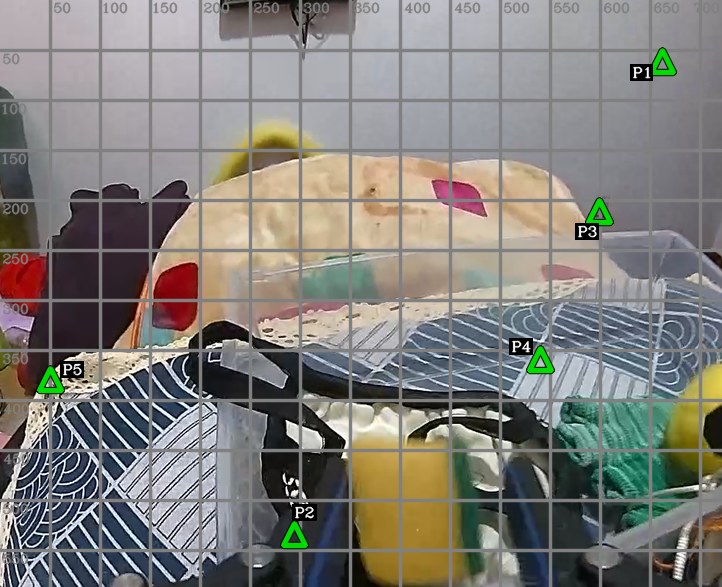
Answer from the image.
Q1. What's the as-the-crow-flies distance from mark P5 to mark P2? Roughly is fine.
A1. approx. 29 cm

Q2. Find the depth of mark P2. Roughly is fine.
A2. approx. 8 cm

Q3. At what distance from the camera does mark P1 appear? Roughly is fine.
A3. approx. 131 cm

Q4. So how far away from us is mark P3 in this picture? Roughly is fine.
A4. approx. 167 cm

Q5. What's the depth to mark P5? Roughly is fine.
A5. approx. 27 cm

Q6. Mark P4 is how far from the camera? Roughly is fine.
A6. approx. 24 cm

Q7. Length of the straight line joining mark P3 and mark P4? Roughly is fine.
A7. approx. 172 cm

